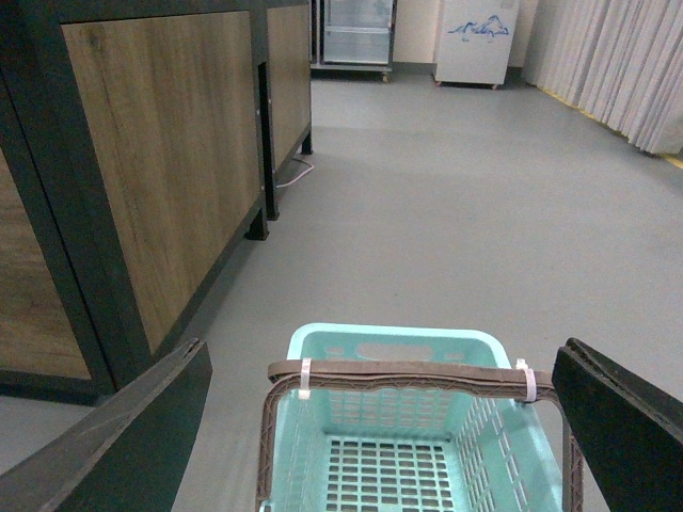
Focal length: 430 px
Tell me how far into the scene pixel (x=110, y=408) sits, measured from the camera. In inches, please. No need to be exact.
3 in
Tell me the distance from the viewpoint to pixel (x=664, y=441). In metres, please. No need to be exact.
0.07 m
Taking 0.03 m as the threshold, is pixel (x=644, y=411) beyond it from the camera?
yes
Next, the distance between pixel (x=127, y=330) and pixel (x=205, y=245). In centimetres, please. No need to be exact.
27 cm
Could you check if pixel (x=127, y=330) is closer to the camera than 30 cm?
no
